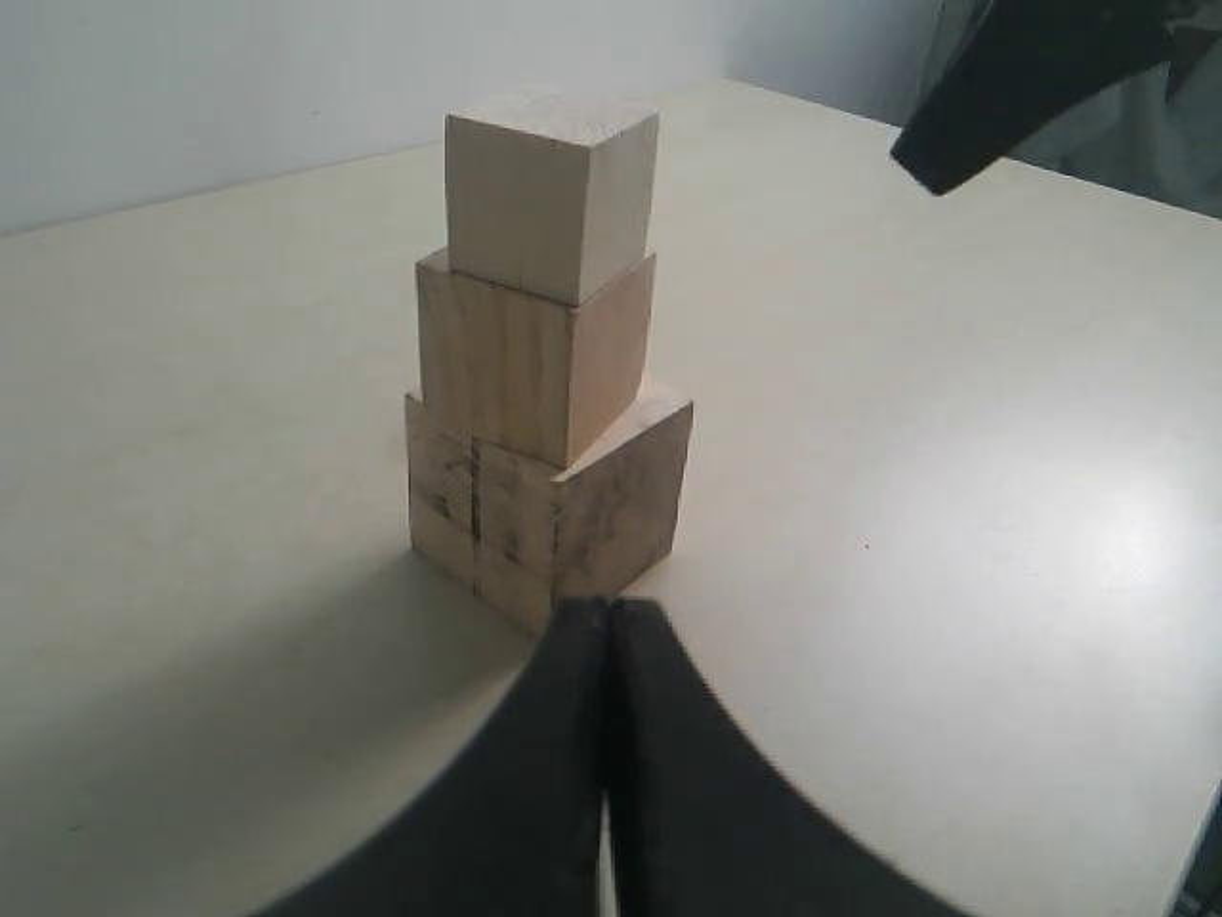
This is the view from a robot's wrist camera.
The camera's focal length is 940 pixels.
- Is the cube at (548, 170) more than 0.03 m wide, edge to edge?
- Yes.
